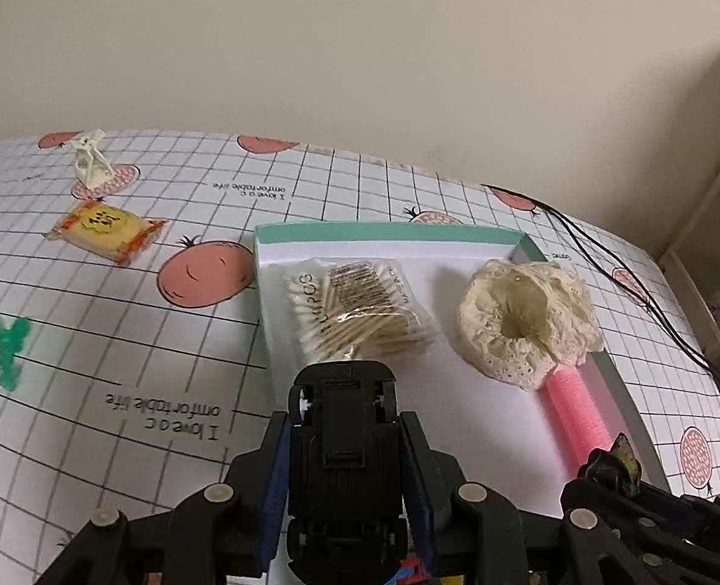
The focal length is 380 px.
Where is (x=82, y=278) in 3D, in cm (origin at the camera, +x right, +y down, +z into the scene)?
(-19.7, -1.4, 21.7)

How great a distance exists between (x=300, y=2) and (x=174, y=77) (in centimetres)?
18.3

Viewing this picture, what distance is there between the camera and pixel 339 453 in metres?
0.103

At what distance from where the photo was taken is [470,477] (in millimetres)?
181

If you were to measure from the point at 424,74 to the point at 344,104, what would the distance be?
105 mm

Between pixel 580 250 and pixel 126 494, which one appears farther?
pixel 580 250

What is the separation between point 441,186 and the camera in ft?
1.299

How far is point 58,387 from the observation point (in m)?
0.162

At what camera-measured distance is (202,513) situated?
0.210 feet

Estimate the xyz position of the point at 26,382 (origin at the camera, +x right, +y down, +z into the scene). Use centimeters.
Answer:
(-19.9, 4.9, 15.6)

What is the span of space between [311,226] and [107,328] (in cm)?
15.1

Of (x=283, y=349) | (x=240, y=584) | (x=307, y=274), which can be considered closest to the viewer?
(x=240, y=584)

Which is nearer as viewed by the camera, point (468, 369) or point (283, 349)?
point (283, 349)

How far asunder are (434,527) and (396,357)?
0.516ft

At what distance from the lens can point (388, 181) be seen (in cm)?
37.8

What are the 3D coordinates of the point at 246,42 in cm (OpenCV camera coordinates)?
(-12.8, -30.1, 36.3)

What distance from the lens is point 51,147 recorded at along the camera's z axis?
1.090 feet

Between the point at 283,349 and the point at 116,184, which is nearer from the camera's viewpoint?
the point at 283,349

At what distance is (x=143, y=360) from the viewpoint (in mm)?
189

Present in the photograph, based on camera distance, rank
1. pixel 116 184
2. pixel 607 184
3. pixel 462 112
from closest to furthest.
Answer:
1. pixel 116 184
2. pixel 462 112
3. pixel 607 184

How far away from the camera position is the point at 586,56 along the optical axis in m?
0.338

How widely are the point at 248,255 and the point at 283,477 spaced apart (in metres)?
0.199

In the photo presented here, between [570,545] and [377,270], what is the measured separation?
0.177m
